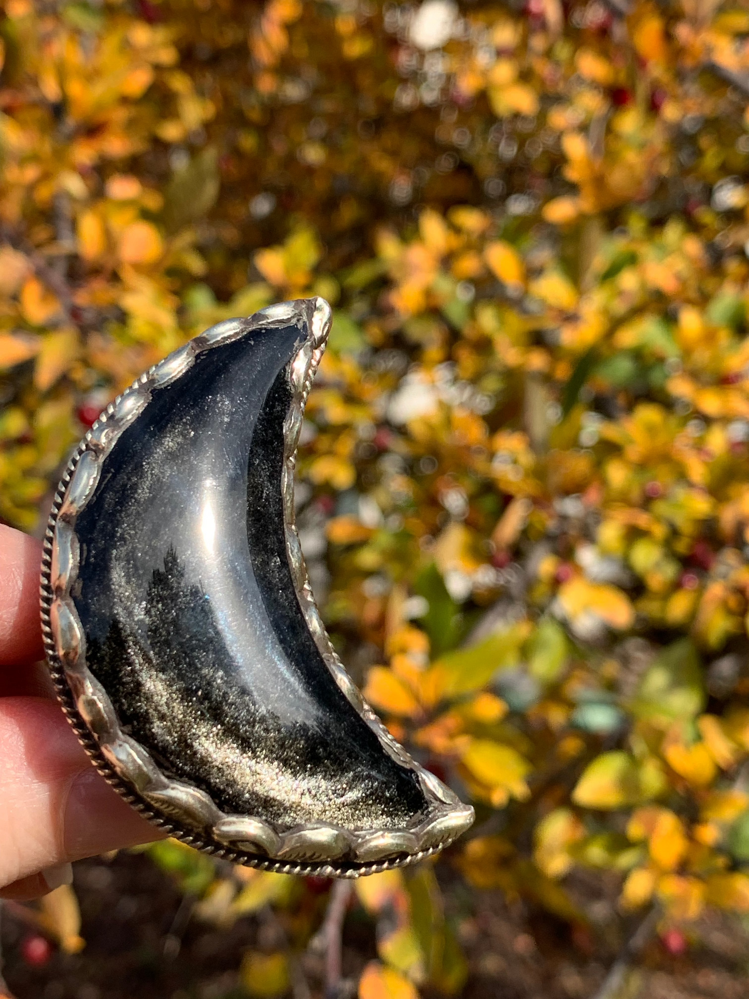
[request] Is the separation between the green leaf located at 483,659 and the camera under 7 inches?
[reply] No
[request] What's the distance from my viewpoint to the yellow leaf located at 596,602 in inches? Round it. Just the number.
[reply] 12
[request] Give the 3D distance separating the yellow leaf located at 596,602 and point 722,152. (Unit: inches) Round it. Just the number.
[reply] 10
[request] What's the depth of point 548,741 in this frame in inches? Round it. Just the number.
[reply] 15
[request] Which is at less depth: point 722,152 or point 425,833?
[reply] point 425,833
[request] Roughly how far is point 184,199 from point 425,833 in the actual scene in inches? Round it. Just the number.
[reply] 10
[request] If you measured straight from point 548,741 to the green leaf located at 483,659 with a ruler, what would you get in inches? Round it. Just the number.
[reply] 5
